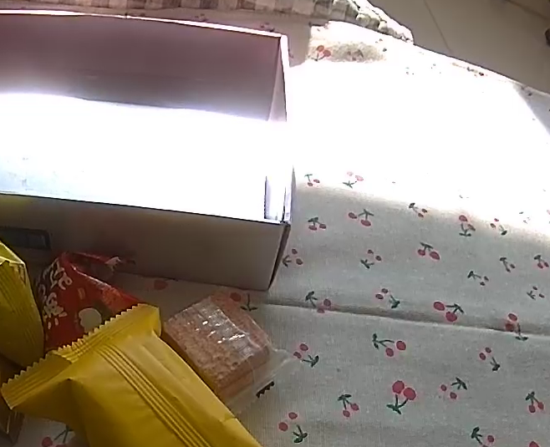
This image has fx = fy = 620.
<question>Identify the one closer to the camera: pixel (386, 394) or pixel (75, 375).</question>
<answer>pixel (75, 375)</answer>
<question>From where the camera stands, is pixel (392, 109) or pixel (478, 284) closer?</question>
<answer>pixel (478, 284)</answer>
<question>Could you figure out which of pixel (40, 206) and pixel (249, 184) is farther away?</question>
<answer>pixel (249, 184)</answer>
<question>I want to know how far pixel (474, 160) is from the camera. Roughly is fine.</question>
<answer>roughly 44 centimetres</answer>
